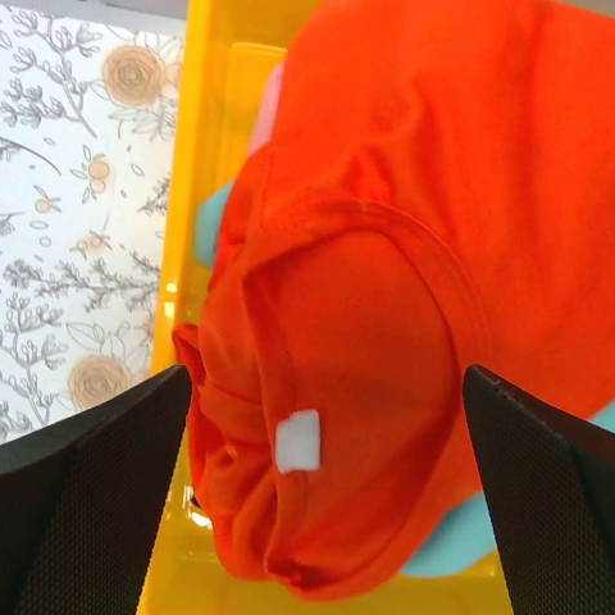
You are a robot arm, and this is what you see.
Question: The orange cloth located at (x=470, y=192) sideways from the fingers: how far, in m? Answer in a sentence.
Answer: The side offset from the fingertips to the orange cloth located at (x=470, y=192) works out to 0.054 m right.

Question: how far do the fingers have to go forward to get to the orange cloth located at (x=470, y=192)
In m, please. Answer in a sentence.
Answer: The orange cloth located at (x=470, y=192) lies ahead of the gripper tips, along the gripper axis, by 0.075 m.

Question: So is the yellow bin located at (x=240, y=39) left of the fingers, or right of them? Answer in a sentence.
Answer: To bring the tool in line with the yellow bin located at (x=240, y=39), nudge it left.

Question: Report the distance the yellow bin located at (x=240, y=39) lies ahead of the fingertips along the gripper's heading. In m, please. Answer in a sentence.
Answer: Along where the gripper points, the separation between its tips and the yellow bin located at (x=240, y=39) is 0.245 m.

